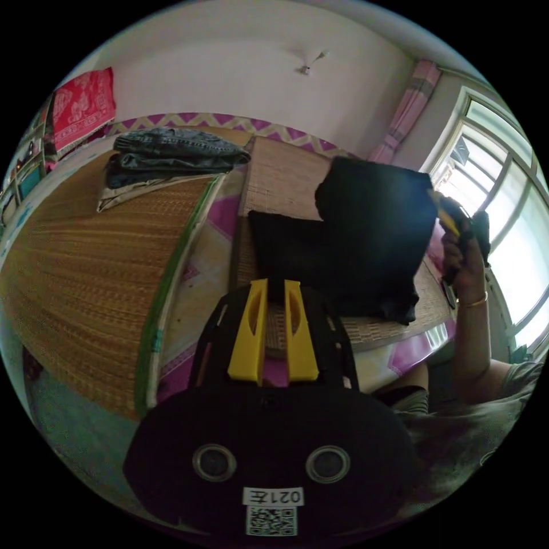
closest to lens, the spot at pixel 272,378 or the spot at pixel 223,344: The spot at pixel 223,344
range to the spot at pixel 363,385: 0.22 m
farther one between the spot at pixel 296,151 and the spot at pixel 217,279: The spot at pixel 296,151
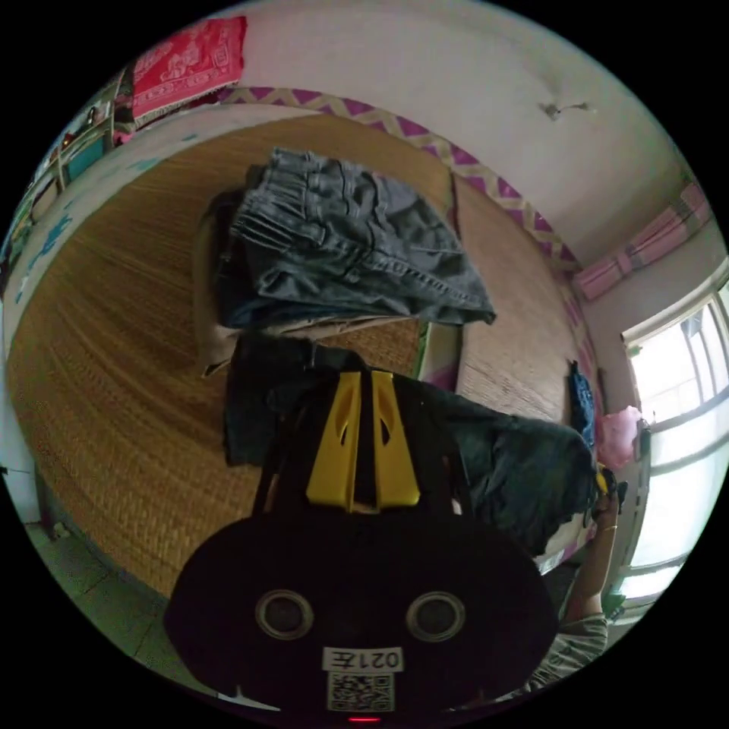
closest to lens, the spot at pixel 500,248 or the spot at pixel 366,353: The spot at pixel 366,353
range to the spot at pixel 232,247: 0.18 m
farther one between the spot at pixel 192,444 and the spot at pixel 541,375: The spot at pixel 541,375
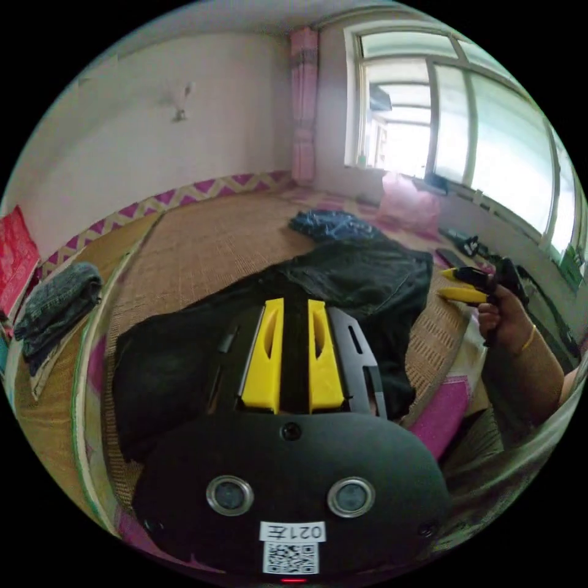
closest to lens, the spot at pixel 264,172 or the spot at pixel 311,222: The spot at pixel 311,222
range to the spot at pixel 227,153: 1.17 m
farther one between the spot at pixel 427,420 and the spot at pixel 300,155: The spot at pixel 300,155
